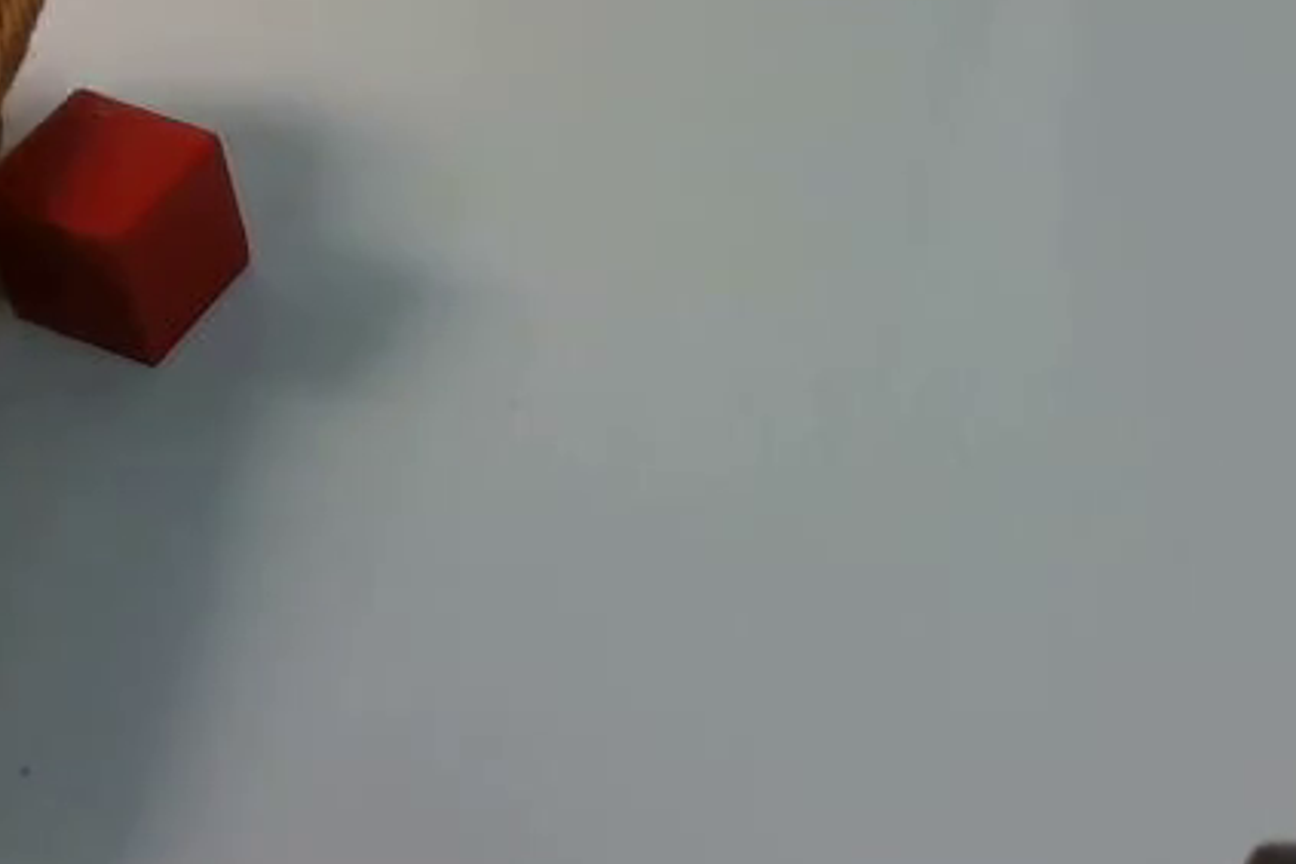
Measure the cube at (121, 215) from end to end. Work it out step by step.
Actual span ≈ 7.6 cm
Edge pixels: (27, 321), (199, 130)
Span in pixels = √((199 − 27)² + (321 − 130)²) = 257 px
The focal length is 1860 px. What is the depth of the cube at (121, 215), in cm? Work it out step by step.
Depth = focal length × actual span ÷ span in pixels = 1860 × 7.6 ÷ 257 = 55.0 cm
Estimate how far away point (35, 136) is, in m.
0.527
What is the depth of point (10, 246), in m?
0.521
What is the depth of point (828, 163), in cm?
58.3
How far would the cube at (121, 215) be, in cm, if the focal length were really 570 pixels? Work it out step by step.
Depth = focal length × actual span ÷ span in pixels = 570 × 7.6 ÷ 257 = 16.9 cm
